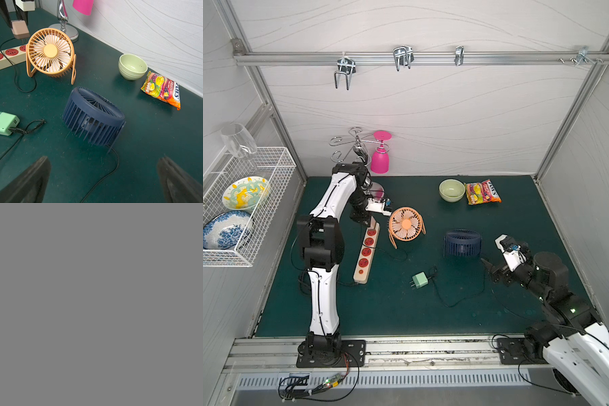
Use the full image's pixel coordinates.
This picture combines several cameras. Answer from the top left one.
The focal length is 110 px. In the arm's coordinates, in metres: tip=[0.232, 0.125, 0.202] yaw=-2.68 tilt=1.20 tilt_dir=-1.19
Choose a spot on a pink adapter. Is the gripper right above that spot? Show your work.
Pink adapter: pixel (20, 29)
Spot straight below the gripper: (83, 191)
Error right in the picture ≈ -0.244 m
Error up in the picture ≈ 0.349 m
Picture right, in the arm's axes = (cos(yaw), sin(yaw)) = (cos(-2.68), sin(-2.68)) = (-0.895, -0.445)
Picture up, in the arm's axes = (-sin(yaw), cos(yaw)) = (0.445, -0.895)
Move = error right × picture right + error up × picture up = -0.244 × (-0.895, -0.445) + 0.349 × (0.445, -0.895) = (0.374, -0.204) m
Goal = tip + move = (0.232, 0.125) + (0.374, -0.204) = (0.606, -0.079) m
Distance to move = √(0.374² + (-0.204)²) = 0.426 m
Lined up (within 0.02 m)? 0.426 ≥ 0.02, so no
